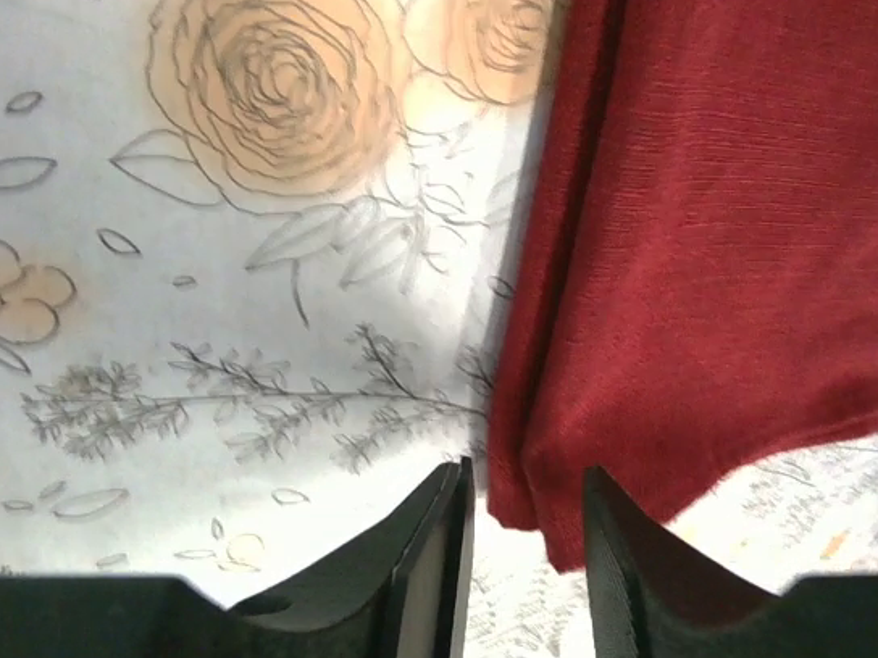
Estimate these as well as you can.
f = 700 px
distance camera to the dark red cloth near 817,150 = 18 cm.
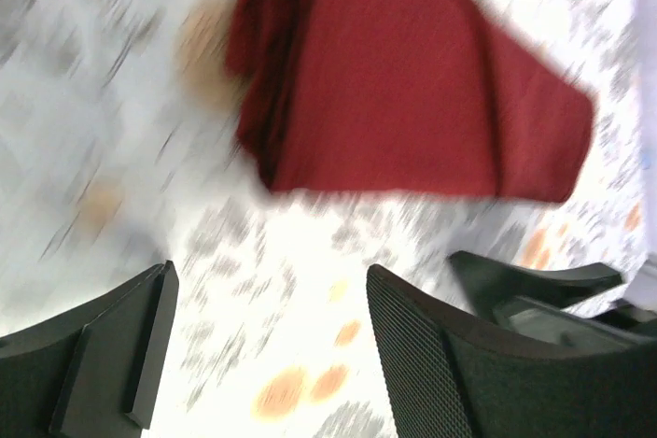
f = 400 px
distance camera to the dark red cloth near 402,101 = 16 cm.
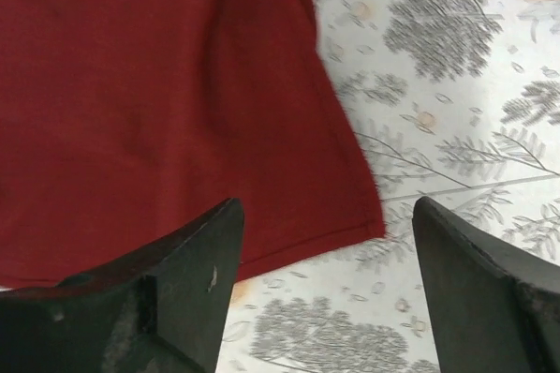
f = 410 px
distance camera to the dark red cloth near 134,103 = 24 cm.
